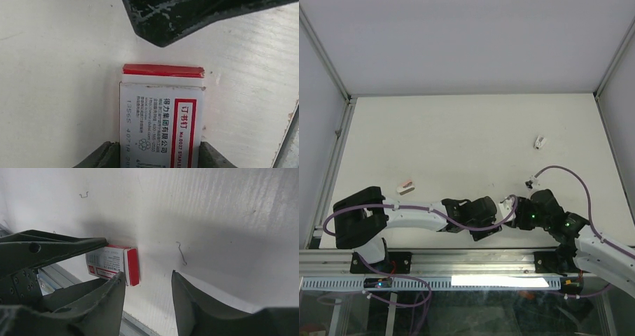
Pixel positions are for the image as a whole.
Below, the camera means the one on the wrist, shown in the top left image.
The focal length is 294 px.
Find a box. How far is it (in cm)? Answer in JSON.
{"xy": [162, 120], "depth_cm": 13.4}
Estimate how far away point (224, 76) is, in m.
0.142
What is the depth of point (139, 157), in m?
0.139
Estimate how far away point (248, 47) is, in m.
0.138
